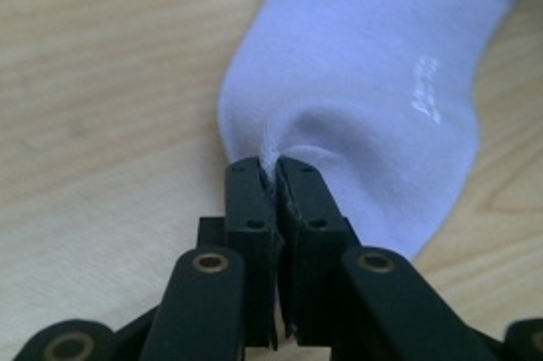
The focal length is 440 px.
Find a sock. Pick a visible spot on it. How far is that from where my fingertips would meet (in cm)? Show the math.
Where the fingertips would meet: pixel (260, 198), depth ≈ 11.4 cm
Sock: pixel (348, 90), depth ≈ 13.9 cm
Forward = object depth - fingertip depth = 13.9 - 11.4 = 2.5 cm
Right of the fingertips ≈ 3.0 cm
Down from the fingertips ≈ -3.3 cm
Total distance = √(forward² + right² + down²) = √(2.5² + 3.0² + (-3.3)²) = 5.1 cm
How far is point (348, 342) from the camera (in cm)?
7.2
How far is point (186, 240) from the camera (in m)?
0.126
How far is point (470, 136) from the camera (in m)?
0.149
